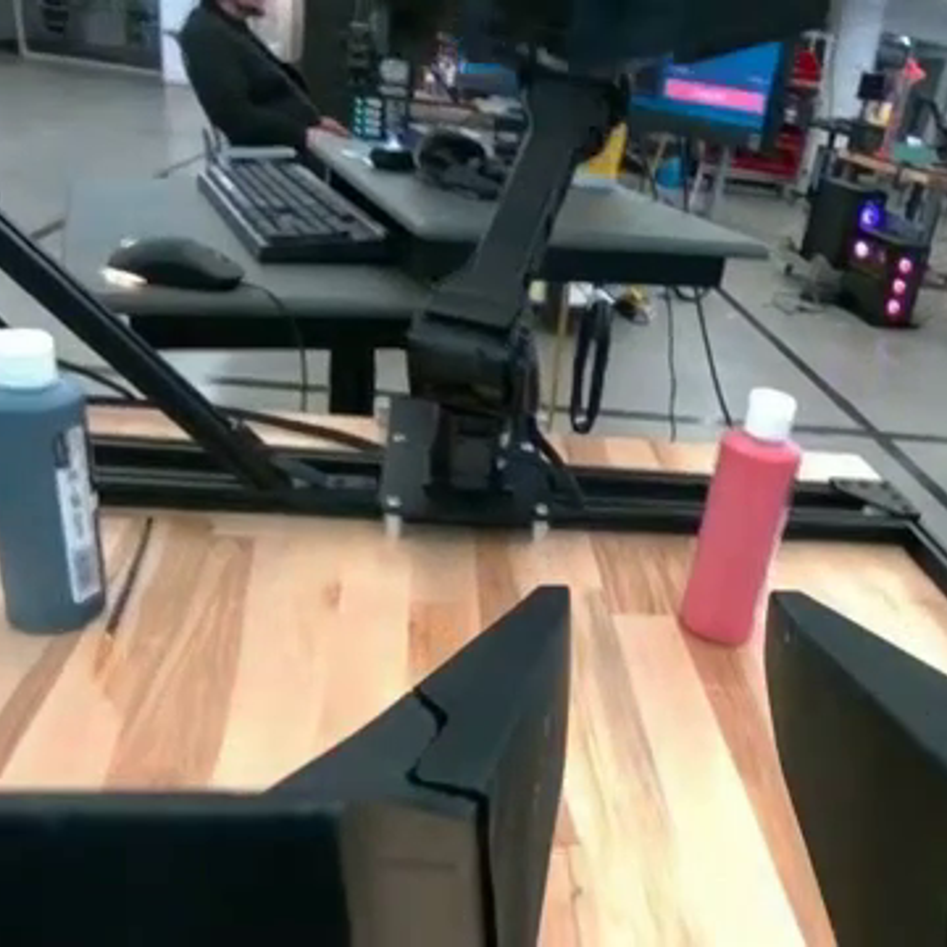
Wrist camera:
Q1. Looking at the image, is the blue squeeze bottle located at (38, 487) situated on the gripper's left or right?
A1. Pretty sure it's left.

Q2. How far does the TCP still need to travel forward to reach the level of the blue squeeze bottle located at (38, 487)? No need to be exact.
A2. Around 31 centimetres to go.

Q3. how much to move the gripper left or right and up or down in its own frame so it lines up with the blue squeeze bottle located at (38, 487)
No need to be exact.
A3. Move 29 centimetres to the left and 10 centimetres down.

